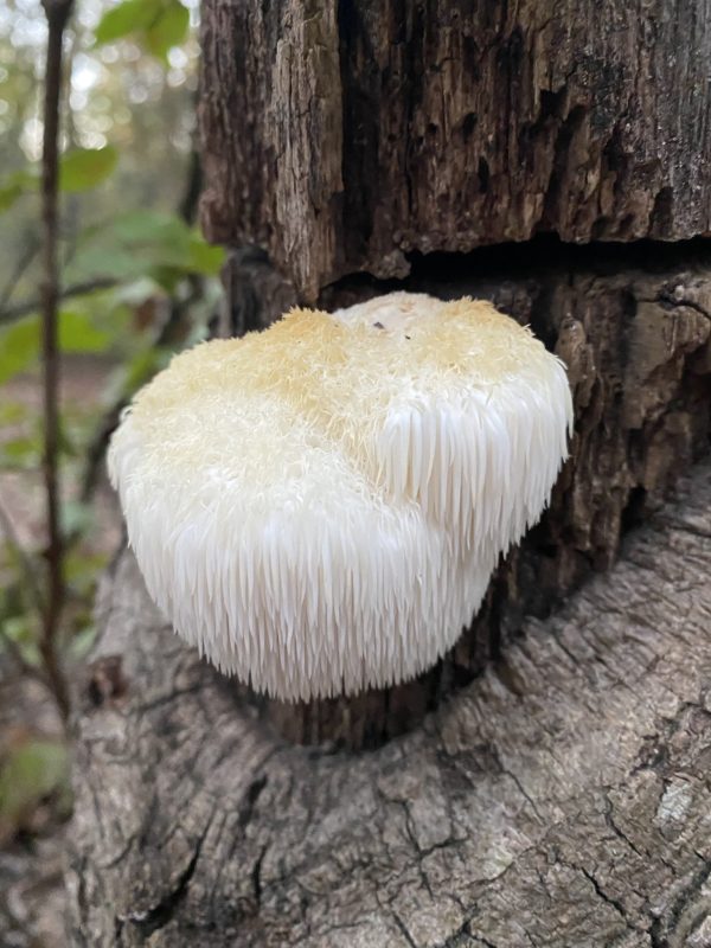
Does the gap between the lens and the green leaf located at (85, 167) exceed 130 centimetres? no
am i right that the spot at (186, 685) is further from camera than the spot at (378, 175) yes
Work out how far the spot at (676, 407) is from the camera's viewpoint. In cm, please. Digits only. 46.5
